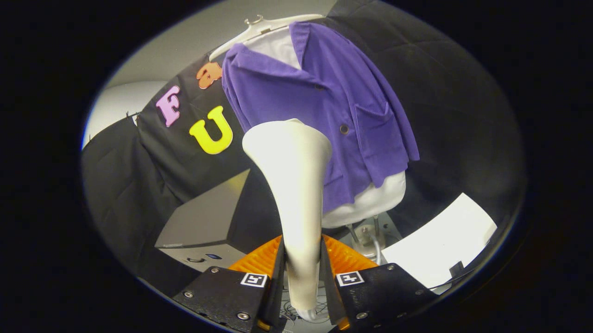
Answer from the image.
* **real distance the pale dress form at (375, 198) to the surface at (219, 162):** 895 mm
* **the pale dress form at (375, 198) distance from lens:** 376 mm
* **farther target (the surface at (302, 211), the surface at (419, 219)):** The surface at (419, 219)
* **the surface at (207, 135) depth estimate:** 800 mm
* **lens-to-surface at (187, 92) distance:** 654 mm
* **the surface at (342, 194) camera distance:** 369 mm
